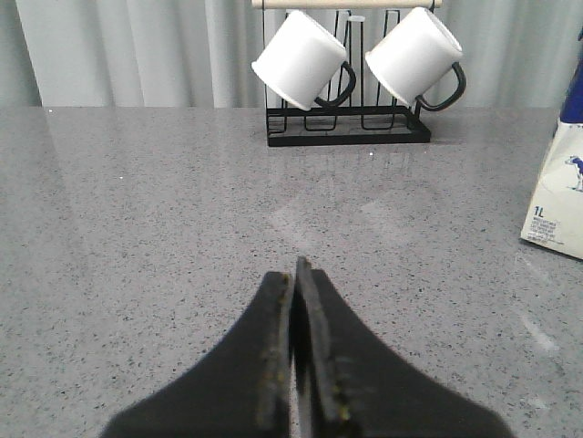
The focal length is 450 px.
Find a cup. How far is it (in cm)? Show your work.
Location: (302, 57)
Opposite edges: (285, 99), (333, 36)
Apparent span = sqrt((333 - 285)^2 + (99 - 36)^2) = 79 px
True span: about 8.9 cm
Depth = focal length * true span / apparent span = 450 * 8.9 / 79 = 50.7 cm
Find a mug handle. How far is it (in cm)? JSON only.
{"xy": [462, 82], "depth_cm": 54.9}
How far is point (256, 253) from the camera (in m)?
0.391
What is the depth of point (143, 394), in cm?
26.6
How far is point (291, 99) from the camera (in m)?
0.545
